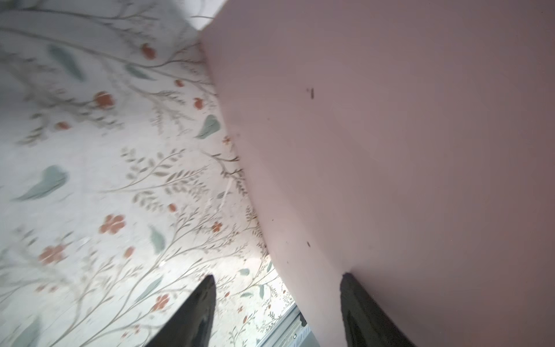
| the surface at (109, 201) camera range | 16 centimeters |
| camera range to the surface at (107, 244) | 16 centimeters |
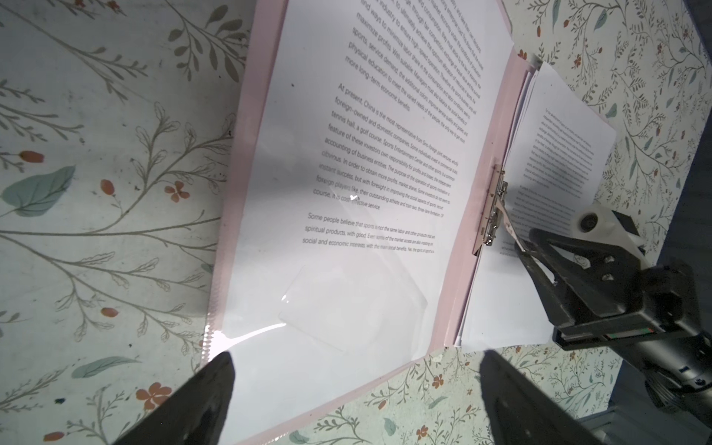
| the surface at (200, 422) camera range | 8 centimeters |
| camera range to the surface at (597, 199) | 39 centimeters |
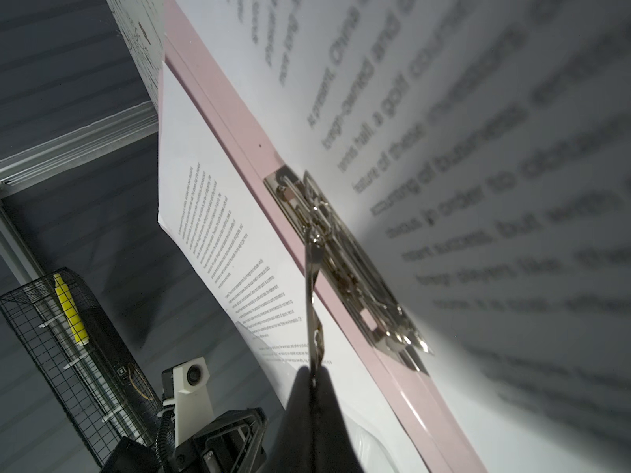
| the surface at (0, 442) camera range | 50 centimeters |
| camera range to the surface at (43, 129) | 51 centimeters |
